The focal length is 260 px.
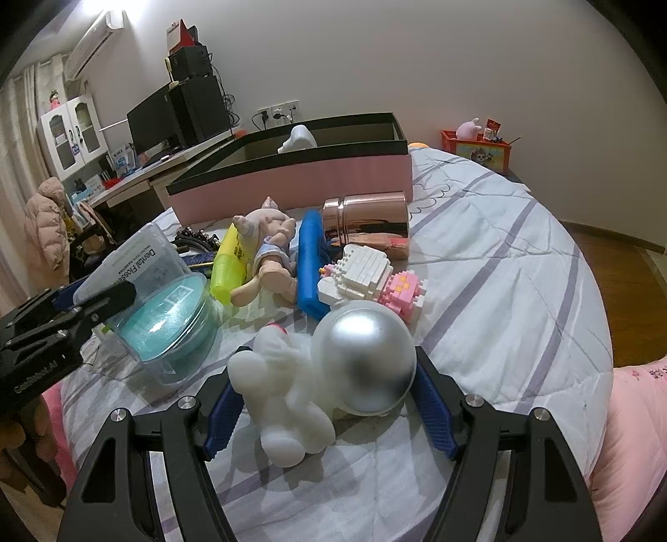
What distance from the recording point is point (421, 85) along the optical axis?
0.920 meters

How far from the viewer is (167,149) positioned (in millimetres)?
1267

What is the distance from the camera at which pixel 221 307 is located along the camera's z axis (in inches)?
6.43

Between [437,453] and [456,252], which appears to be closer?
[437,453]

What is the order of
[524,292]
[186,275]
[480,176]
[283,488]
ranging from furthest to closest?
[480,176] → [186,275] → [524,292] → [283,488]

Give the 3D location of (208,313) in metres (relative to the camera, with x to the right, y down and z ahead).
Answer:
(-0.071, 0.016, 0.141)

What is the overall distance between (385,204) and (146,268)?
0.536ft

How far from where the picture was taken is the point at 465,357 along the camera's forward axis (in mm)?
105

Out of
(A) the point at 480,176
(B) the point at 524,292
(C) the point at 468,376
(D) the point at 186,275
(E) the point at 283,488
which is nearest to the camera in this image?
(E) the point at 283,488

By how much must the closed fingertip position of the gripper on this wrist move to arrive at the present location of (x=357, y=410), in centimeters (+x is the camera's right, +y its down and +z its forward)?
(0.9, 0.8, -4.5)

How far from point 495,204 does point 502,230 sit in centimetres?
4.6

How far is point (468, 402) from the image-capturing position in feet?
0.221

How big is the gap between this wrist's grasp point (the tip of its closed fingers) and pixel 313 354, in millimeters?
43

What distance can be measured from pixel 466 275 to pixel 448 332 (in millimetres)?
46

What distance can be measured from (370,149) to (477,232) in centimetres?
11.2

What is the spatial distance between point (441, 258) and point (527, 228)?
97 mm

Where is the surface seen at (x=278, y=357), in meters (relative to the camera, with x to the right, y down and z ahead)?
(-0.016, 0.023, 0.079)

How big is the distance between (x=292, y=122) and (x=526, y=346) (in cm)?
143.5

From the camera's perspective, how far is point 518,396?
0.083 meters

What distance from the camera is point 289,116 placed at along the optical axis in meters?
1.169

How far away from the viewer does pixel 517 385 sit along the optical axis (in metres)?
0.087

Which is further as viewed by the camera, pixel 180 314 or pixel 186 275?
pixel 186 275

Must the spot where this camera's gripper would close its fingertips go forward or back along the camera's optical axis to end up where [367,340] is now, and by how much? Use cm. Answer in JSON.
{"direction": "back", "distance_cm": 4.3}

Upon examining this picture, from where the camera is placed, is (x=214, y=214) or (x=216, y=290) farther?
(x=214, y=214)

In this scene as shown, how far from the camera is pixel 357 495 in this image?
2.83 inches

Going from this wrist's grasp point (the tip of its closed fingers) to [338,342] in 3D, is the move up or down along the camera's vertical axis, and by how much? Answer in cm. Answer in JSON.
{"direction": "up", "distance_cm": 1.7}

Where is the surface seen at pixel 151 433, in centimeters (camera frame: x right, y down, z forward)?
(-5.5, 4.6, 5.6)
